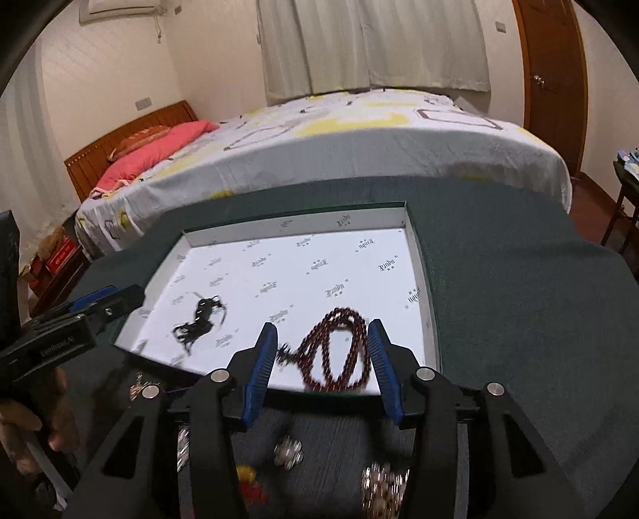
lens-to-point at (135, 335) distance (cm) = 23.4
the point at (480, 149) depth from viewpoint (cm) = 36.5
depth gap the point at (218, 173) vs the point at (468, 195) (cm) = 20.8
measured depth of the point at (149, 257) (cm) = 38.2
